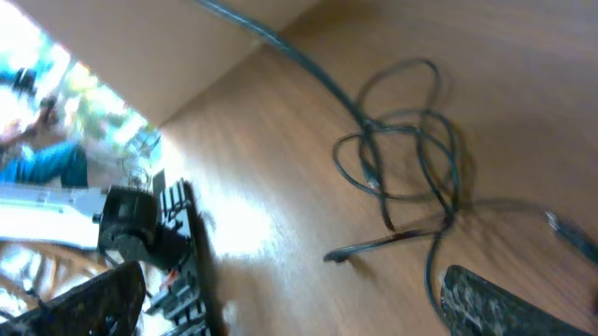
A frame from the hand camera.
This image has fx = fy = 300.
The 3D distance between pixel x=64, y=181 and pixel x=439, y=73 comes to 1875 millimetres.
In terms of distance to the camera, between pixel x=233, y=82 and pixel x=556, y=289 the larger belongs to pixel x=233, y=82.
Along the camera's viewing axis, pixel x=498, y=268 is 303 millimetres out.
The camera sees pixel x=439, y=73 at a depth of 505 millimetres.
